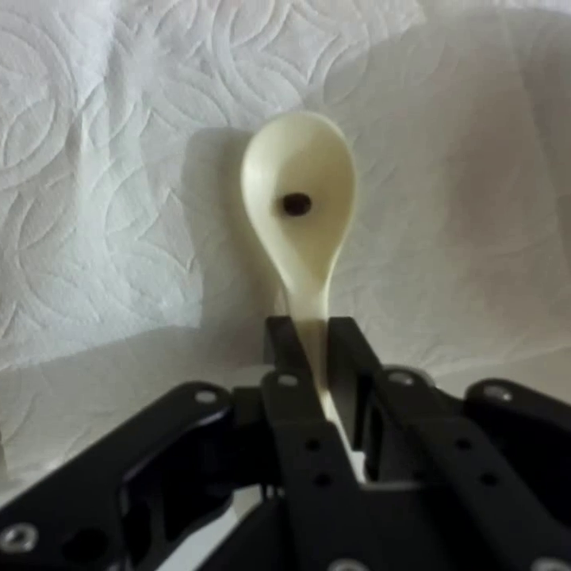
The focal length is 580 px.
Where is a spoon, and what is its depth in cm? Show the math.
Position in the image: (305, 253)
Endpoints: (286, 114), (325, 345)
Apparent size = √((325 − 286)² + (345 − 114)²) = 234 px
Real size ≈ 6.9 cm
Depth = focal length × real size ÷ apparent size = 580 × 6.9 ÷ 234 = 17.1 cm
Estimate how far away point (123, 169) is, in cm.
18.6
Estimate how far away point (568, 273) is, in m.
0.19
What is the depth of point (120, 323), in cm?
18.0
